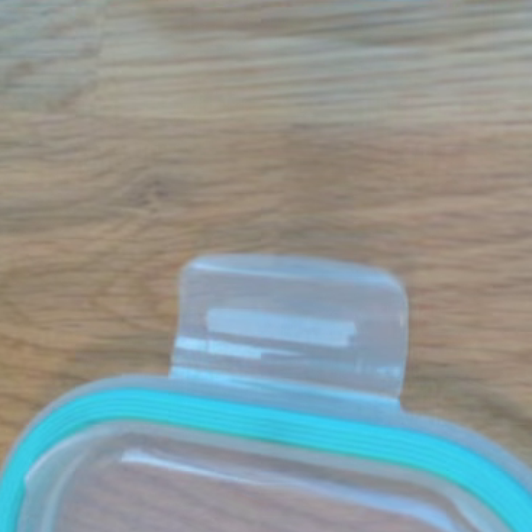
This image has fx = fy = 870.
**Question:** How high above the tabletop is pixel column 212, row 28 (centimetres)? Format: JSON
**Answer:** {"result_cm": 0.0}

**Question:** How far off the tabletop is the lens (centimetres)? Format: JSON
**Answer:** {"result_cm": 16.5}

